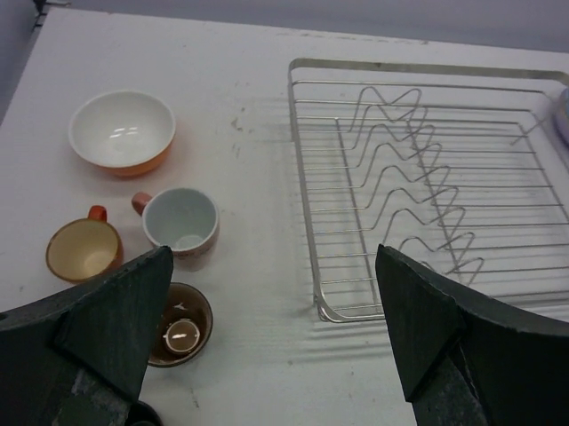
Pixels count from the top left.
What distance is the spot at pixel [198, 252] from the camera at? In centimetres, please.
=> 31.7 cm
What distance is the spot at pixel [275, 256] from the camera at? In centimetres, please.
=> 40.4 cm
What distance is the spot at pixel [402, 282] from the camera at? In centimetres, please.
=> 11.8 cm
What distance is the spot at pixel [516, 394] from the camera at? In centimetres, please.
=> 6.4 cm
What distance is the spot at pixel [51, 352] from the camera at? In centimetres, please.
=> 7.6 cm
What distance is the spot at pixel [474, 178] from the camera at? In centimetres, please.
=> 50.1 cm
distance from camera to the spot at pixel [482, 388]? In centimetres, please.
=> 7.4 cm
